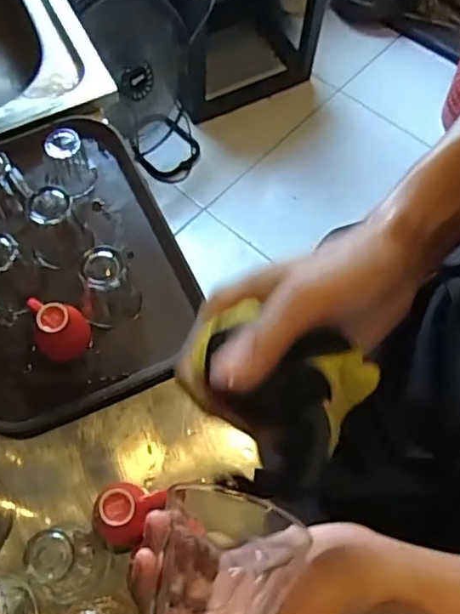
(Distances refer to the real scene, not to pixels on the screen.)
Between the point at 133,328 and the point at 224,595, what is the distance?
0.437 m

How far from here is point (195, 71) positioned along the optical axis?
1.751 m

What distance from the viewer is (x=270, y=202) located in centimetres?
177.5

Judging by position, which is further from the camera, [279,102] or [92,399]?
[279,102]

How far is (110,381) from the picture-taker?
67.1cm

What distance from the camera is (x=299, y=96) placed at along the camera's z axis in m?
1.922

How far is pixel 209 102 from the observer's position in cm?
185.6

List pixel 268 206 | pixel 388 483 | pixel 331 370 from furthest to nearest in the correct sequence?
pixel 268 206 → pixel 388 483 → pixel 331 370

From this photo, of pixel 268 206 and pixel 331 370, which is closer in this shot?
pixel 331 370

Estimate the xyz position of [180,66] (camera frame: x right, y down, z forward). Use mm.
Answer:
(-148, -643, 1647)

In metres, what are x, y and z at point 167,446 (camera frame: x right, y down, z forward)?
(-0.073, 0.155, 0.644)

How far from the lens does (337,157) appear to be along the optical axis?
1898mm

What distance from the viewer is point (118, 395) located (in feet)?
2.169

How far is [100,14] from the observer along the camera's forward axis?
1407mm

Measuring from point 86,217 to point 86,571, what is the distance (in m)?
0.426

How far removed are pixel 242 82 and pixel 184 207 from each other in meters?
0.461

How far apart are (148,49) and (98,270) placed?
1.089 m

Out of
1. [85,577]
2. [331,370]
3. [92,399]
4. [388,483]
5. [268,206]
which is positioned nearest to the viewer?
[331,370]

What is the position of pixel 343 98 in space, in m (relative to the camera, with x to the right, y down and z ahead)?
(0.332, -0.642, 1.957)

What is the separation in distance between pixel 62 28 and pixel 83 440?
637 mm

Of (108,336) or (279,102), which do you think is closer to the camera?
(108,336)

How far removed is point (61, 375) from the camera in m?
0.677

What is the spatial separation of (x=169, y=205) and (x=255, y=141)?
353 millimetres
